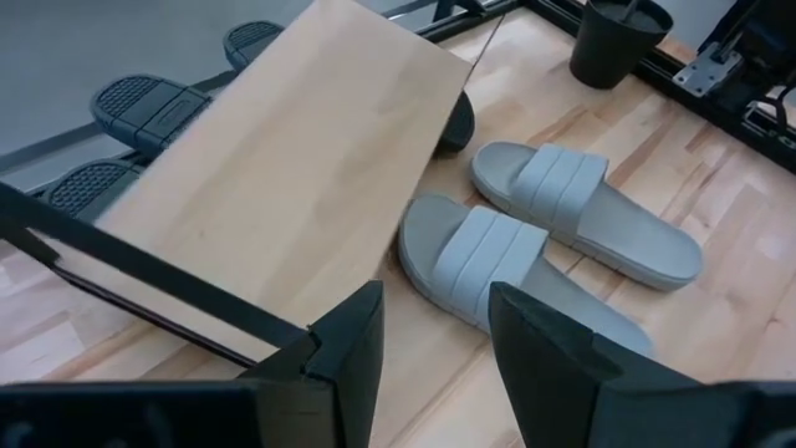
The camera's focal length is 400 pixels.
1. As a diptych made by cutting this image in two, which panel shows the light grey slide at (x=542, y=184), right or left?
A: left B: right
B
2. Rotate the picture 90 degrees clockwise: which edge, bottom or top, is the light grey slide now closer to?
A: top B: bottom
B
